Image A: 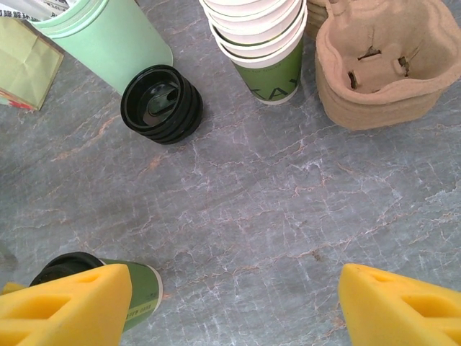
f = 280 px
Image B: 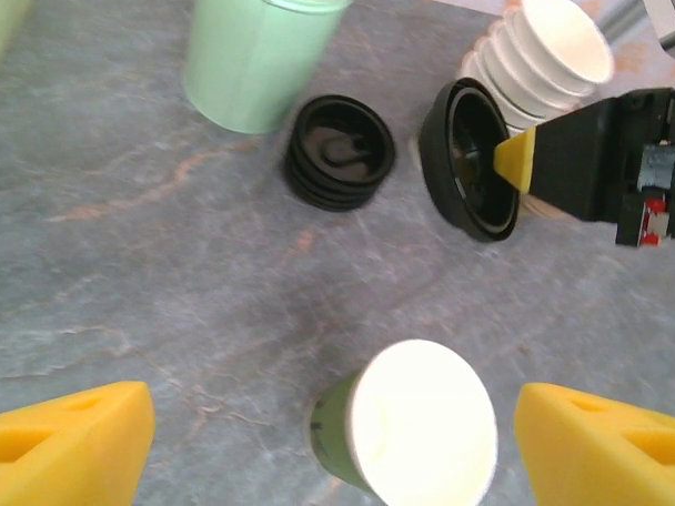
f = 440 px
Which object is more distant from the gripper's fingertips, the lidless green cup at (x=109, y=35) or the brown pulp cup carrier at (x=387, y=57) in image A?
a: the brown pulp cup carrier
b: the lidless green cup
b: the lidless green cup
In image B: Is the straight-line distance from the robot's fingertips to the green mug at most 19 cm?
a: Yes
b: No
b: No
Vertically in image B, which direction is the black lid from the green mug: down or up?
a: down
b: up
a: down
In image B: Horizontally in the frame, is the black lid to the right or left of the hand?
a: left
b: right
b: right
